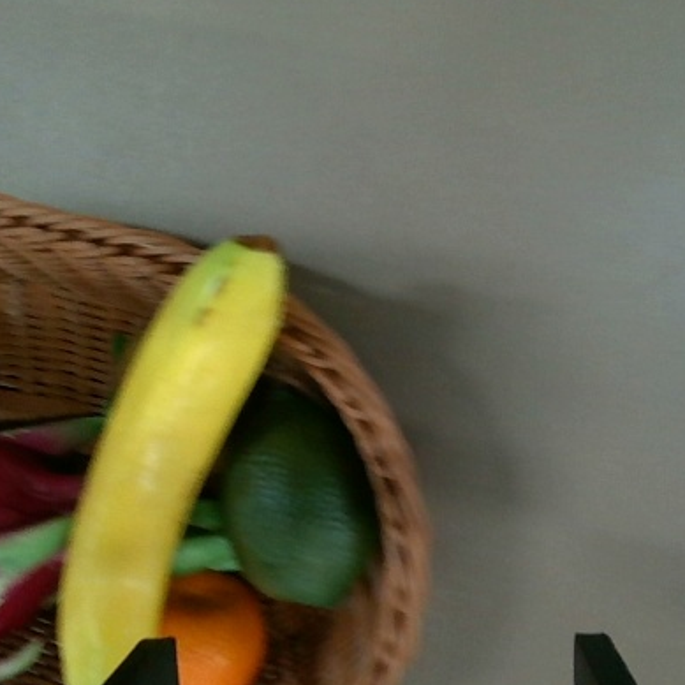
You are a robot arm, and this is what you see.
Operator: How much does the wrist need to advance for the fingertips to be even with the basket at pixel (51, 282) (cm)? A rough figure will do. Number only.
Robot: 17
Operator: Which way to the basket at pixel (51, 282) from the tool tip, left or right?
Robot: left
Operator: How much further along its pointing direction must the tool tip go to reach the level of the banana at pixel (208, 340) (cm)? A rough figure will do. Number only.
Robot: 7
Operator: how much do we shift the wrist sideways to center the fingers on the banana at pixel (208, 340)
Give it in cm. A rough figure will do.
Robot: 6 to the left
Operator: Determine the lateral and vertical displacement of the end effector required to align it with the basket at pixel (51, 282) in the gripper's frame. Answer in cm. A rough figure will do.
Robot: 16 to the left and 10 up
